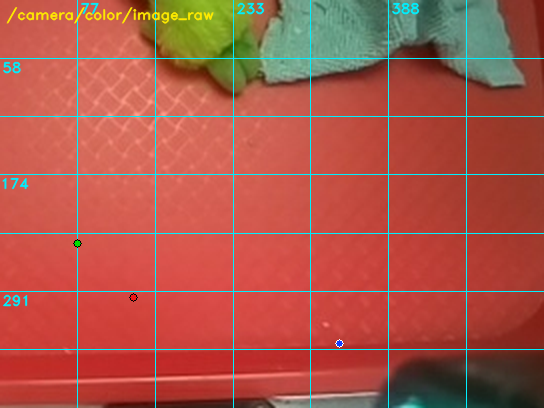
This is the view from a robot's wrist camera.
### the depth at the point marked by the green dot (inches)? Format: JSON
{"result_in": 10.7}

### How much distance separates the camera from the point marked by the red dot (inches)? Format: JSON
{"result_in": 10.8}

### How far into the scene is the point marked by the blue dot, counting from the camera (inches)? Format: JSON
{"result_in": 11.5}

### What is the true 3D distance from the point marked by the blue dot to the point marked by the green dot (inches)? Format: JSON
{"result_in": 4.7}

